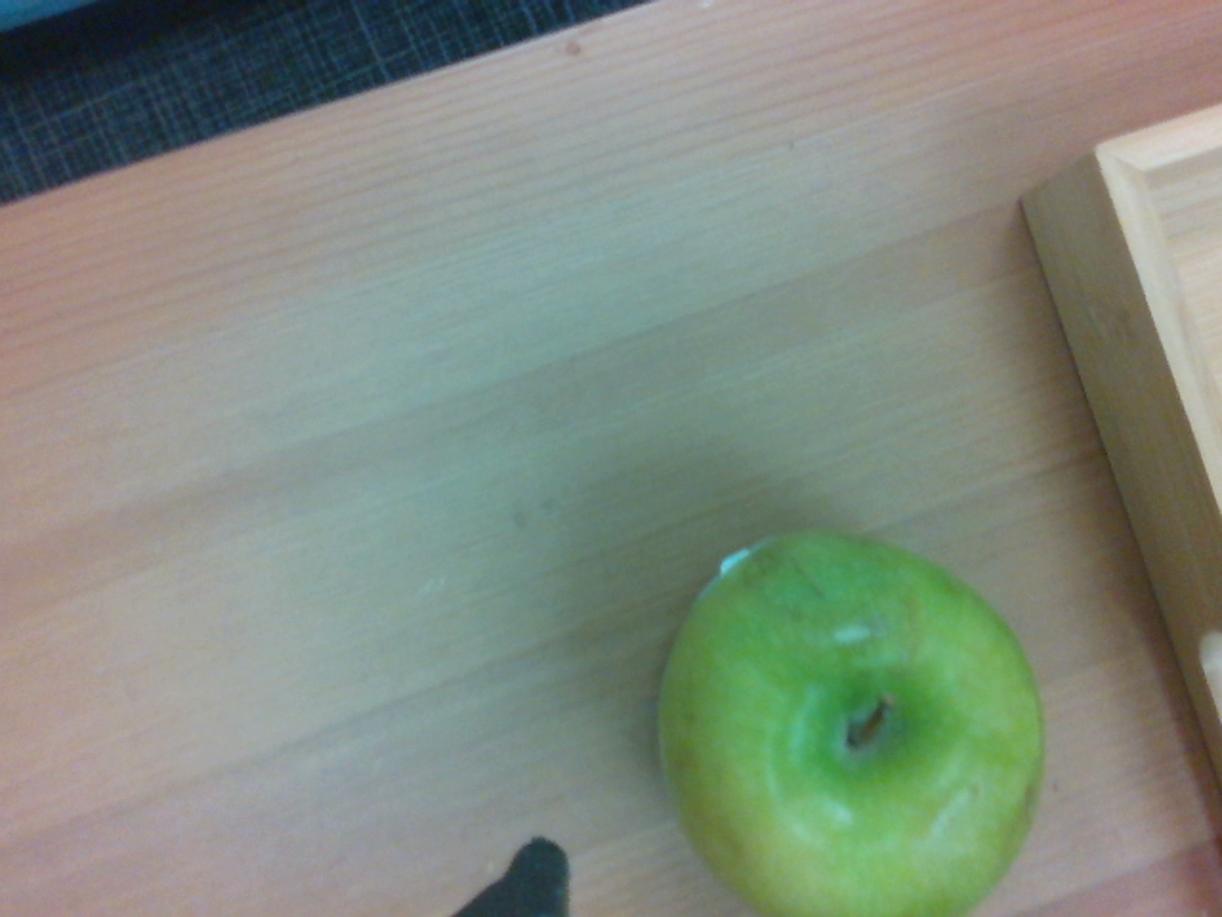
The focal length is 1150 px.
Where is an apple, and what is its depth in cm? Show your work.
Location: (850, 715)
Endpoints: (659, 724), (1041, 724)
Size in the image = 1041 − 659 = 382 px
Actual size ≈ 6.6 cm
Depth = focal length × actual size ÷ size in the image = 1150 × 6.6 ÷ 382 = 19.9 cm
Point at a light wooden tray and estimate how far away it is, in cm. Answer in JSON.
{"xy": [1127, 224], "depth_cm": 22.8}
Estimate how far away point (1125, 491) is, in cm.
25.7
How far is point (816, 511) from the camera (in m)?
0.25
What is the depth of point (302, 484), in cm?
24.8
